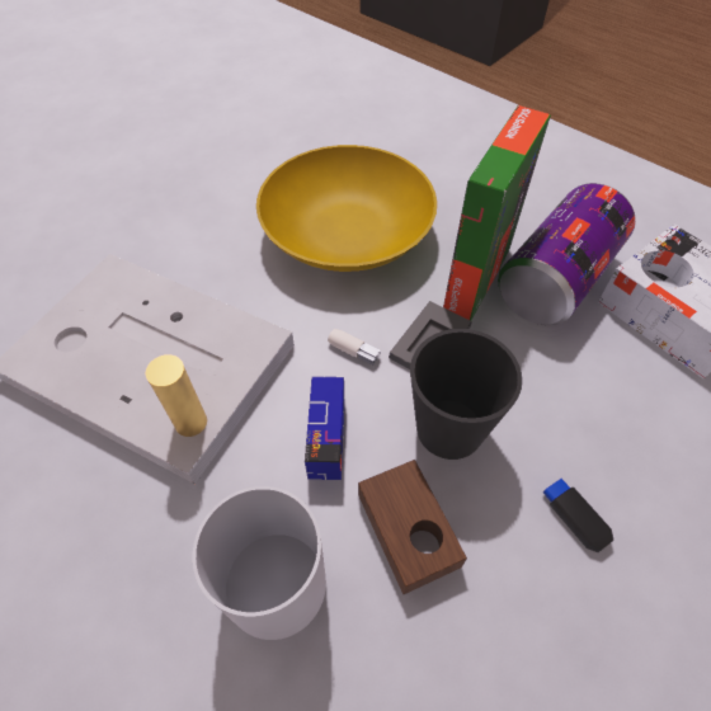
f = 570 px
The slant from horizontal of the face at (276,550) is 0°.
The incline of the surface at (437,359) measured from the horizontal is 82°.
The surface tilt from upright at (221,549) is 1°.
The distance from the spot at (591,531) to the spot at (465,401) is 5 in.
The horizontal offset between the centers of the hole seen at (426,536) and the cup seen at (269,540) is 4 in.
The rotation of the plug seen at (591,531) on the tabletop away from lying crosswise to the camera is 57°.
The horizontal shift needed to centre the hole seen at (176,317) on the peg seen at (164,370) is 4 in.
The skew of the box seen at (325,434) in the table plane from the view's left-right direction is 88°.
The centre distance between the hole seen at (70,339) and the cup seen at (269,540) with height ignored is 10 in.
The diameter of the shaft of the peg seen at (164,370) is 1 in.
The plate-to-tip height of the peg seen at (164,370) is 3 in.
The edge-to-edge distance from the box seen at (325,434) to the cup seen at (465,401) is 2 in.
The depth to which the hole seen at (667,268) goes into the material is 1 in.
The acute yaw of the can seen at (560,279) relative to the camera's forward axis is 39°.
